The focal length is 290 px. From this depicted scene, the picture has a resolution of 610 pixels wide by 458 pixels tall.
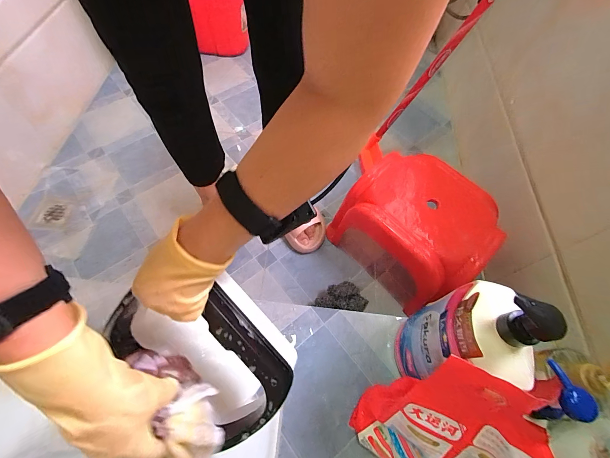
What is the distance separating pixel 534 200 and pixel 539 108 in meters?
0.240

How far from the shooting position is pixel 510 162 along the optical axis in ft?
2.441

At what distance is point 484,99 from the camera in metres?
0.893

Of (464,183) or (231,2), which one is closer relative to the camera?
(464,183)

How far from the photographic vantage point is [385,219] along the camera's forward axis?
2.057 feet

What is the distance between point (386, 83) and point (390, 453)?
1.624ft

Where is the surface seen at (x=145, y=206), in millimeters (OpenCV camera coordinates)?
(-472, -67, 846)

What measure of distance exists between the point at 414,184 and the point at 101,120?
1.062 m

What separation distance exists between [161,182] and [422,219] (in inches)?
29.89

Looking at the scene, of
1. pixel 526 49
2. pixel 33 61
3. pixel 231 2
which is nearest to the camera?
pixel 526 49

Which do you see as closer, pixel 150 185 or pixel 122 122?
pixel 150 185

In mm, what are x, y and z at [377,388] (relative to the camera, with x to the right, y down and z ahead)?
(110, 244, 436)

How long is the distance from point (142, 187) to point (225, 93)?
0.471 meters

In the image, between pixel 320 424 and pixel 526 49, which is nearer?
pixel 320 424

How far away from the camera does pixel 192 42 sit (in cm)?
47.0

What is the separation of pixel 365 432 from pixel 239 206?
0.424m

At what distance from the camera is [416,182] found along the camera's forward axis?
26.34 inches

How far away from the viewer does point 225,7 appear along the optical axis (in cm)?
113.9

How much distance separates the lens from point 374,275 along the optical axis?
2.584 feet

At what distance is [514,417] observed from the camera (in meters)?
0.306

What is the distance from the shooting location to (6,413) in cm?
47.3

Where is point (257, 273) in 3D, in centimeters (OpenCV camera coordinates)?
(-13.0, 12.1, 77.9)

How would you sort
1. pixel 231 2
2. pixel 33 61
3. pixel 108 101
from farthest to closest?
pixel 231 2 > pixel 108 101 > pixel 33 61
